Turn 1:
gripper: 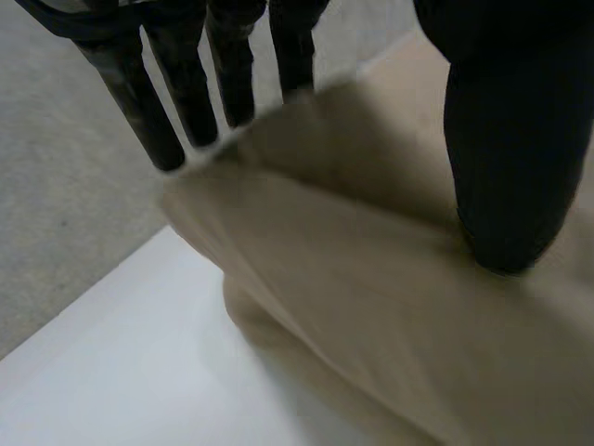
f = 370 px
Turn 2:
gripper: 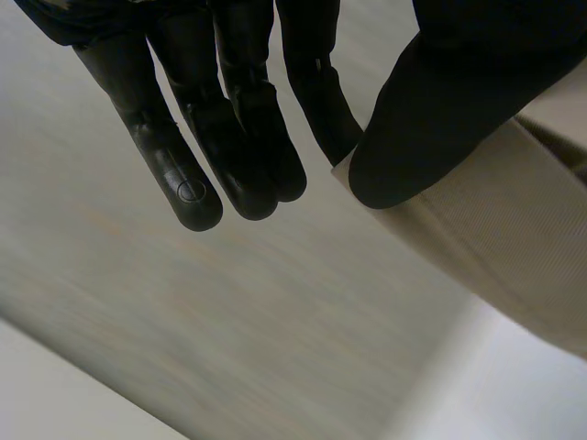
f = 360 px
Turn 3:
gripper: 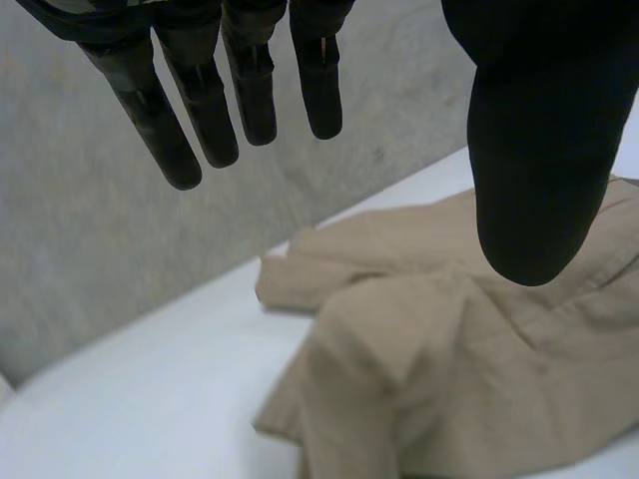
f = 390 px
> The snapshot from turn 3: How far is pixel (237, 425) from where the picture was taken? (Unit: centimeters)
40.9 centimeters
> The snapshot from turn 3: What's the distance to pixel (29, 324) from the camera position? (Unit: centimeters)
64.9 centimeters
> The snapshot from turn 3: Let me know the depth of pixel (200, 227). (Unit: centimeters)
71.6 centimeters
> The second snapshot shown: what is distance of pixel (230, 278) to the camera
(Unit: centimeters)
58.4 centimeters
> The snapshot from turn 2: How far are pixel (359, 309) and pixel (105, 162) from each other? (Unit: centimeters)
47.6 centimeters
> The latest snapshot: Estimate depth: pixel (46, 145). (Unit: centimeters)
61.4 centimeters
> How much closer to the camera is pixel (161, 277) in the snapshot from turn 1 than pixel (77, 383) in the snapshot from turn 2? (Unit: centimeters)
7.4 centimeters
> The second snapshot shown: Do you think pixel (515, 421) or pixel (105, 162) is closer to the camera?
pixel (515, 421)
